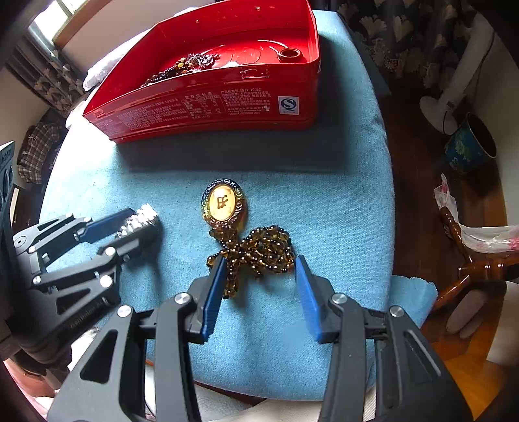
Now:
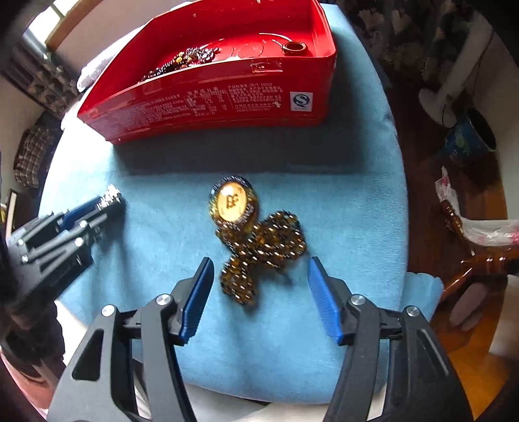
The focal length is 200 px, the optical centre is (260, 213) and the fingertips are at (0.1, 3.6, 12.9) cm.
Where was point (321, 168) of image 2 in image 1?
[308, 168]
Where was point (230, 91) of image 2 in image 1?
[222, 96]
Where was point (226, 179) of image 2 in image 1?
[216, 182]
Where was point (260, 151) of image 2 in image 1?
[250, 152]
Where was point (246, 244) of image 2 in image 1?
[239, 244]
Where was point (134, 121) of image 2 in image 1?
[136, 121]
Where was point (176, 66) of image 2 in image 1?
[178, 71]
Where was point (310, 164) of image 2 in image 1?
[297, 164]
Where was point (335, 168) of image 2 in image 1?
[322, 169]
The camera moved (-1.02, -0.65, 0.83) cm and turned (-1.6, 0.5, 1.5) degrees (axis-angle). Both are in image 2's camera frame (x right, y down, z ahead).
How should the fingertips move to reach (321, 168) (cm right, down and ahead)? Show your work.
Same point in image 1: (308, 168)
Lens distortion: too large to triangulate
Depth: about 13.5 cm
Right of the camera: about 4.4 cm
Down from the camera: about -3.2 cm
Offset = (right, down, depth) - fingertips = (4.4, -3.2, 13.5) - (0.1, 3.6, 12.9) = (4.3, -6.8, 0.6) cm
Is that point where the fingertips would close? no
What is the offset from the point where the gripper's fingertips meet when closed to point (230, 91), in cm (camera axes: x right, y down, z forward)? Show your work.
Same point in image 1: (222, 96)
Lens distortion: too large to triangulate
Depth: about 11.5 cm
Right of the camera: about -2.1 cm
Down from the camera: about -8.2 cm
Offset = (right, down, depth) - fingertips = (-2.1, -8.2, 11.5) - (0.1, 3.6, 12.9) = (-2.2, -11.8, -1.4) cm
Is that point where the fingertips would close? no
